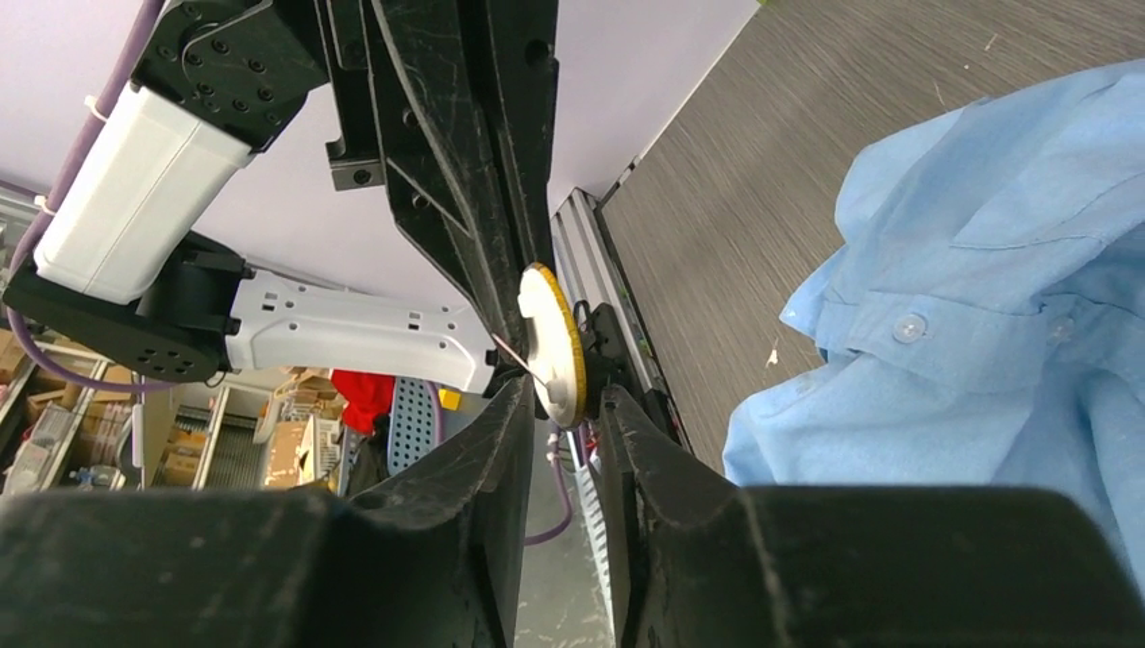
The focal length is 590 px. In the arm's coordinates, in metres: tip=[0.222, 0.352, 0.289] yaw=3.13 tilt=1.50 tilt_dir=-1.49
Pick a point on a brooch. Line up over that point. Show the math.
Brooch: at (551, 343)
Where the gripper would land: (563, 391)
Error right in the image ≈ 0.010 m, after correcting for the viewing angle (in raw pixels, the point is left of the landing spot)
Error up in the image ≈ 0.005 m
Image right, in the arm's axes = (cos(yaw), sin(yaw)) = (cos(3.13), sin(3.13)) = (-1.000, 0.012)
Image up, in the arm's axes = (-sin(yaw), cos(yaw)) = (-0.012, -1.000)
Move = error right × image right + error up × image up = 0.010 × (-1.000, 0.012) + 0.005 × (-0.012, -1.000) = (-0.010, -0.005) m
Target = tip + move = (0.222, 0.352) + (-0.010, -0.005) = (0.212, 0.347) m
Distance to move = √((-0.010)² + (-0.005)²) = 0.011 m
Lined up before moving (within 0.02 m)? 0.011 < 0.02, so yes
